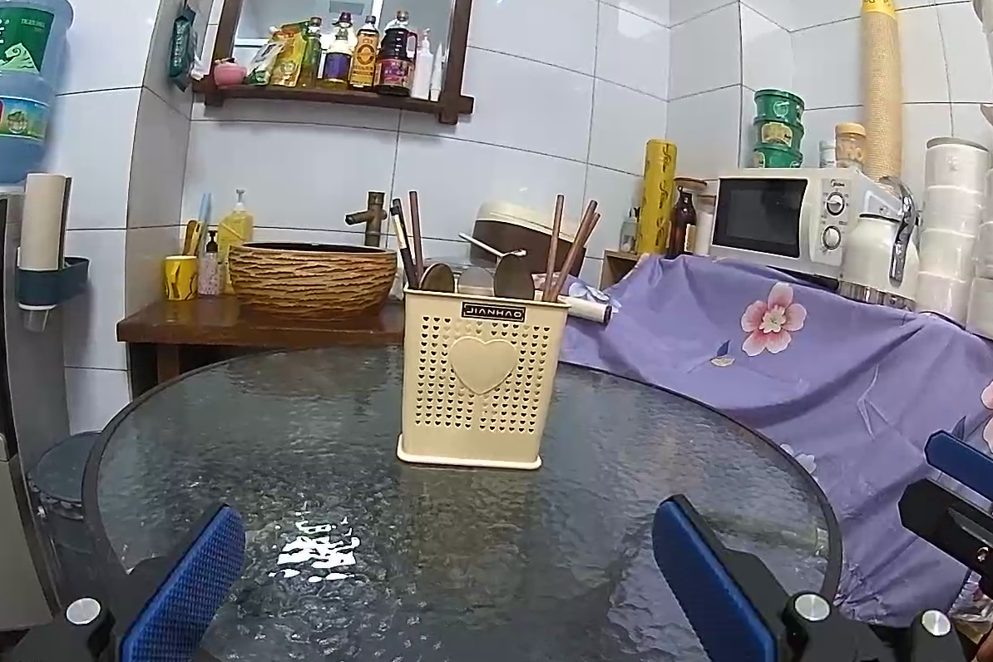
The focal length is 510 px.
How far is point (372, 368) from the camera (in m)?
0.750
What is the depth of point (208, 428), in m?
0.477
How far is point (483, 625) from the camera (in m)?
0.261
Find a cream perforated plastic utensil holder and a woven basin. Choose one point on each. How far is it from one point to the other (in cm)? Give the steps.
Cream perforated plastic utensil holder: pixel (481, 361), depth ~ 43.6 cm
Woven basin: pixel (277, 279), depth ~ 96.4 cm
Offset in the image plane ~ 40.0 cm
Depth offset = 96.4 - 43.6 = 52.8 cm
Distance = sqrt(offset in the image plane**2 + depth offset**2) = sqrt(40.0**2 + 52.8**2) = 66.2 cm
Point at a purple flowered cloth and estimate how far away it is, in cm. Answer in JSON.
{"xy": [846, 383], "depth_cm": 67.6}
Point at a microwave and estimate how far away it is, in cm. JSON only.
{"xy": [785, 218], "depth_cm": 96.6}
